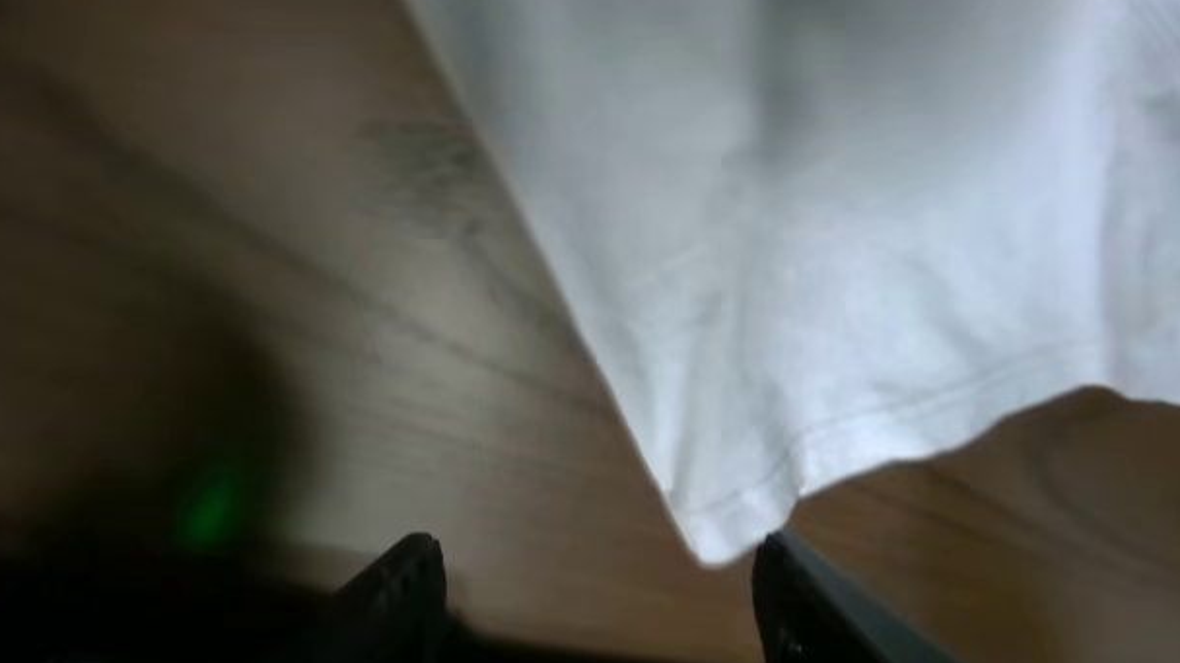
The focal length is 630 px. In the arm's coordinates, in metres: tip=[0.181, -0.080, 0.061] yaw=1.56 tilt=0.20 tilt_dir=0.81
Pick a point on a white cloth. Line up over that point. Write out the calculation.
White cloth: at (866, 187)
Where the gripper would land: (554, 311)
Offset right in the picture ≈ 0.073 m
Offset up in the picture ≈ 0.029 m
Picture right, in the arm's axes = (cos(yaw), sin(yaw)) = (cos(1.56), sin(1.56)) = (0.011, 1.000)
Picture up, in the arm's axes = (-sin(yaw), cos(yaw)) = (-1.000, 0.011)
Move = offset right × picture right + offset up × picture up = 0.073 × (0.011, 1.000) + 0.029 × (-1.000, 0.011) = (-0.028, 0.073) m
Target = tip + move = (0.181, -0.080) + (-0.028, 0.073) = (0.153, -0.007) m
Distance to move = √((-0.028)² + 0.073²) = 0.078 m
Lined up before the move (within 0.02 m)? 0.078 ≥ 0.02, so no
